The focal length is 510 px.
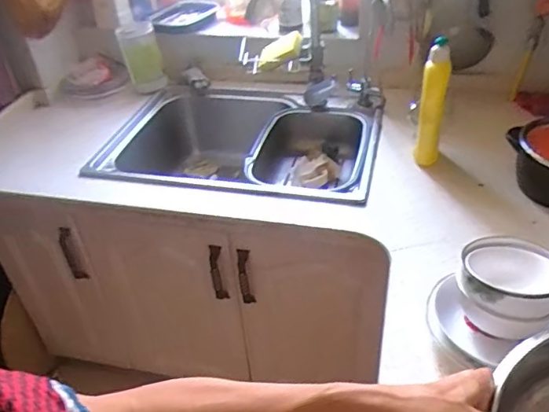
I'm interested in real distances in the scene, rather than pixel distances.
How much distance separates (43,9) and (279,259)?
2.731 feet

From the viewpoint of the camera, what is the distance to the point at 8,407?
9.49 inches

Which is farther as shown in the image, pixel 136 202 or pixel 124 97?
pixel 124 97

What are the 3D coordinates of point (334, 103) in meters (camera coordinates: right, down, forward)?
(0.150, -0.258, 1.274)

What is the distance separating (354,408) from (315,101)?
0.967 m

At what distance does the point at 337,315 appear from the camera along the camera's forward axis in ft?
3.720

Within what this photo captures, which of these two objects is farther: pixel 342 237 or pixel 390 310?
pixel 342 237

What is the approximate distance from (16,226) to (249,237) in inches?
22.94

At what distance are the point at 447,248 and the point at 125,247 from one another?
2.433ft

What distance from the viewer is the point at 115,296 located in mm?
1336

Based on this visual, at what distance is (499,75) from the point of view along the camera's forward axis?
3.943 ft

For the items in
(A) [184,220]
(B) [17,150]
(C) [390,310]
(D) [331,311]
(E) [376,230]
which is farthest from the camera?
(B) [17,150]

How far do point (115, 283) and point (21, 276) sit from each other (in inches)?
10.19

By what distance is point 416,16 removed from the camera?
114.0 centimetres

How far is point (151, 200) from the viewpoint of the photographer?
103.4 centimetres

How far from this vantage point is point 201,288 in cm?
118.2

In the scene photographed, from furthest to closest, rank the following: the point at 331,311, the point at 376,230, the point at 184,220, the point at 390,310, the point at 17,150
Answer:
the point at 17,150 → the point at 331,311 → the point at 184,220 → the point at 376,230 → the point at 390,310

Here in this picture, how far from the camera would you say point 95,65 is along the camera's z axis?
133.7 centimetres

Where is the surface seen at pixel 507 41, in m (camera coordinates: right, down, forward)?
(0.533, -0.376, 1.156)

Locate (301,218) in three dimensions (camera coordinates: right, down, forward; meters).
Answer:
(0.052, 0.024, 0.949)

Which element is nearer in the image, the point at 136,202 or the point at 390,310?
the point at 390,310

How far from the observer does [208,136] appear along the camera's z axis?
4.478 feet

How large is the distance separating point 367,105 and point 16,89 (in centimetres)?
95.1
